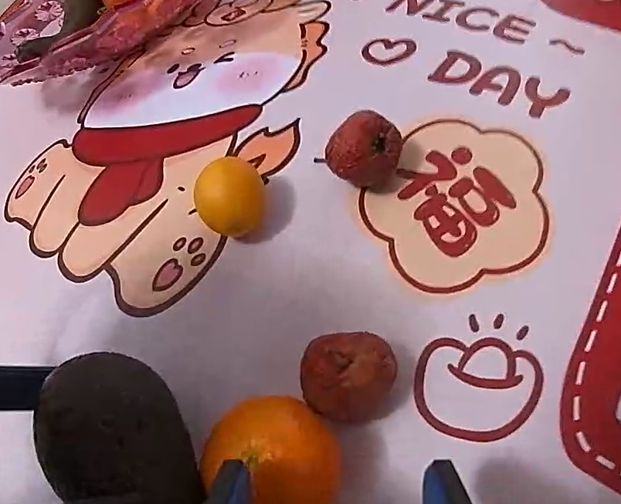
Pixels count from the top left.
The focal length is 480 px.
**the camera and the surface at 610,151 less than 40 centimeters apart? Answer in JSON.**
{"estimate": true}

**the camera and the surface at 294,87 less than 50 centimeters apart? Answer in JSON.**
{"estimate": true}

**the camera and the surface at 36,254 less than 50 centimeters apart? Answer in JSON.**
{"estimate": true}

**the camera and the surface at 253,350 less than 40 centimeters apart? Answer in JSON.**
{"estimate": true}

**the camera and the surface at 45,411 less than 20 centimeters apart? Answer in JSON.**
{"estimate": true}

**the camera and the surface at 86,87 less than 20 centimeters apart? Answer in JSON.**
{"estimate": false}

